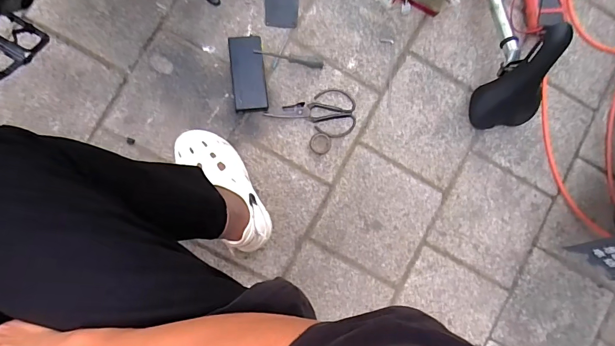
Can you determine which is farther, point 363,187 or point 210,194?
point 363,187

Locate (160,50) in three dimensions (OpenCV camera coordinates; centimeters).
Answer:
(-32.3, -26.9, 80.4)

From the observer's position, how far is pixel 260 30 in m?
0.83

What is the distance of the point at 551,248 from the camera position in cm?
88.8

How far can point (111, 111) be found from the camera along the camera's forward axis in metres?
0.78

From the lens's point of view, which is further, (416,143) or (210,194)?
(416,143)

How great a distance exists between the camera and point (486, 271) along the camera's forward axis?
86.9 centimetres

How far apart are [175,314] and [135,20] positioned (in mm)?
700

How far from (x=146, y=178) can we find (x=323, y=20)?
0.57 metres

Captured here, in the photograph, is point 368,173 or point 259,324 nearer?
point 259,324

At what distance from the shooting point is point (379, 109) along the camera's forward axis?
2.795 ft

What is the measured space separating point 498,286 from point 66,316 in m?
0.87

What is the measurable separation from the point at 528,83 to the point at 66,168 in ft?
2.65

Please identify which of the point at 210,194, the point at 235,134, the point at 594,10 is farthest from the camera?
the point at 594,10

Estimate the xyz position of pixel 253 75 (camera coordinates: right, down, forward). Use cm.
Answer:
(-11.7, -21.3, 79.9)

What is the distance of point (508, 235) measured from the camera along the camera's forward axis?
878 mm

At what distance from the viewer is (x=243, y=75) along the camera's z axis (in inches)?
31.34

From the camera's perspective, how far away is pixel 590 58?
2.949 feet

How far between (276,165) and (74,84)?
461mm

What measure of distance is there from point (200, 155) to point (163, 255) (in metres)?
0.39

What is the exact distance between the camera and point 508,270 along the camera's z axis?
871 mm

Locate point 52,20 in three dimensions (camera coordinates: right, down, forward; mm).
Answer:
(-536, -321, 771)

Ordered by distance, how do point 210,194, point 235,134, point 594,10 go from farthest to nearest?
point 594,10
point 235,134
point 210,194
